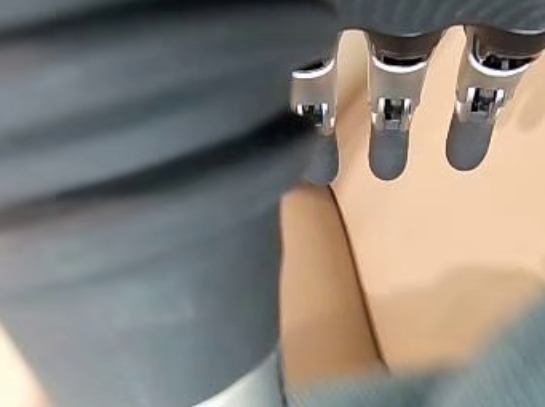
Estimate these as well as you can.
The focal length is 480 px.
how far is it pixel (216, 147) to pixel (392, 66)
(Unit: cm)
Answer: 8.3 cm.
What distance is pixel (219, 281) from the camera at in cm?
Answer: 6.4 cm.
is the camera less than 30 cm away from pixel (392, 66)
Write 1 for yes and 0 for no.
Answer: 1
